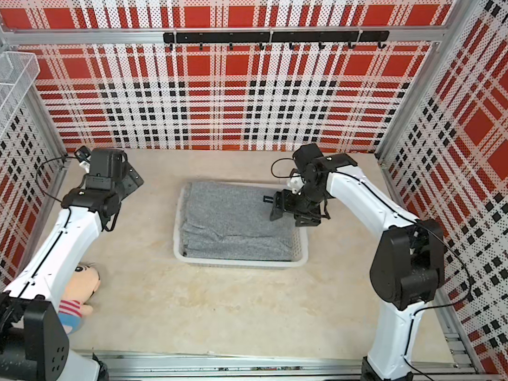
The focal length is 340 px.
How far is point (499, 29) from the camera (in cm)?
78.2
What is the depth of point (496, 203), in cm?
78.9
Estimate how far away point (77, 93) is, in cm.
108.5
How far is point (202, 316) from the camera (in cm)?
87.0
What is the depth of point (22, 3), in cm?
86.1
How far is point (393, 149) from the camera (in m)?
1.211
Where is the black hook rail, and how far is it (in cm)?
(200, 38), 89.8 cm
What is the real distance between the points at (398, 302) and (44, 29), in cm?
103.0
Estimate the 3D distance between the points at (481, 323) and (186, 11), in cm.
107.5
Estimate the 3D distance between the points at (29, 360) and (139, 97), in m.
0.850
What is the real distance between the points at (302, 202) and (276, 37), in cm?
45.9
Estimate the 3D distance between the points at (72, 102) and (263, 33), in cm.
64.1
